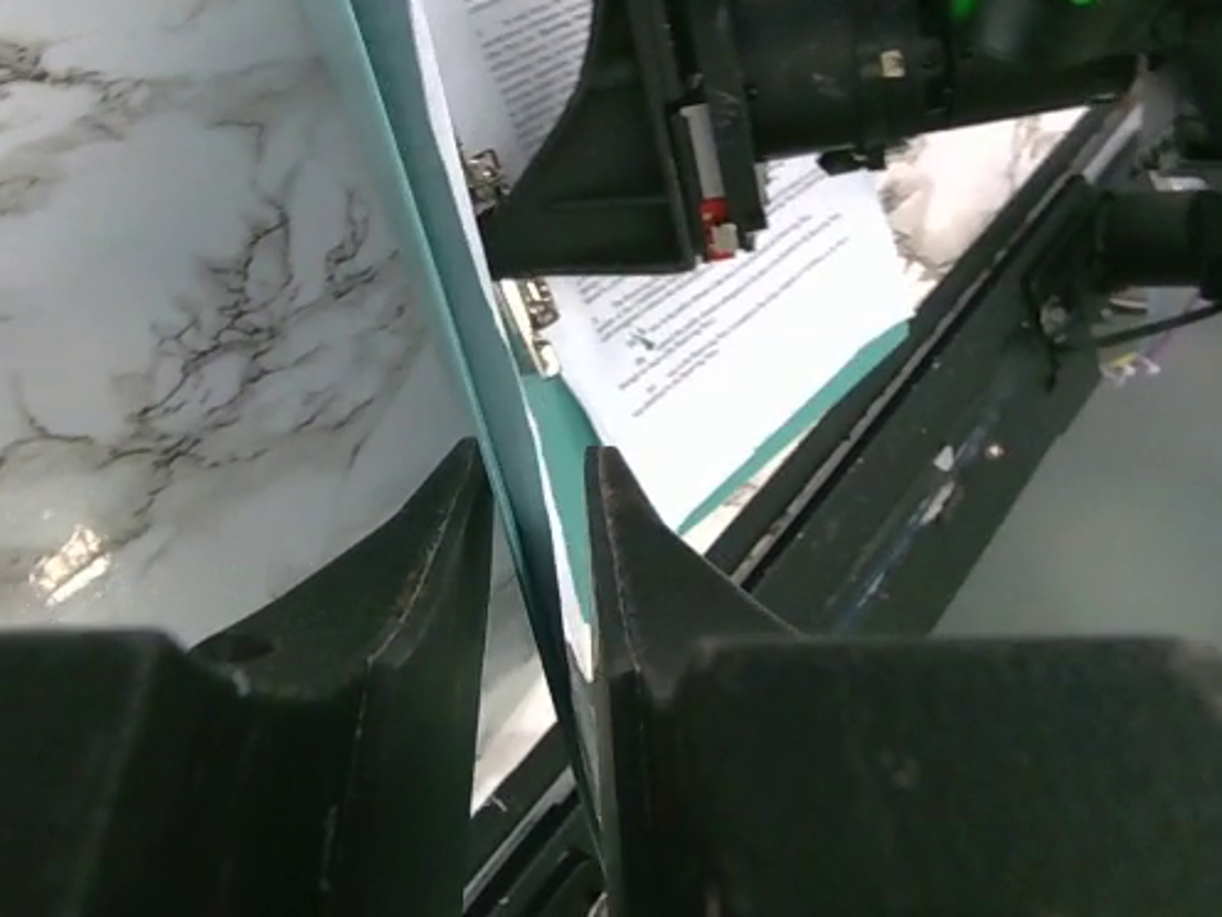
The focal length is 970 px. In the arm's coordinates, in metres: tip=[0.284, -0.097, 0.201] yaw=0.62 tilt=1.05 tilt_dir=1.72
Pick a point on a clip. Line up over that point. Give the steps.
Clip: pixel (528, 314)
Going straight down, the gripper lands at: (198, 405)
Offset right in the picture ≈ 0.119 m
Offset up in the picture ≈ 0.029 m
Picture right, in the arm's axes = (cos(yaw), sin(yaw)) = (cos(0.62), sin(0.62)) = (0.814, 0.581)
Picture up, in the arm's axes = (-sin(yaw), cos(yaw)) = (-0.581, 0.814)
Move = offset right × picture right + offset up × picture up = 0.119 × (0.814, 0.581) + 0.029 × (-0.581, 0.814) = (0.080, 0.093) m
Target = tip + move = (0.284, -0.097) + (0.080, 0.093) = (0.364, -0.004) m
Distance to move = √(0.080² + 0.093²) = 0.123 m
Lined up before moving (within 0.02 m)? 0.123 ≥ 0.02, so no
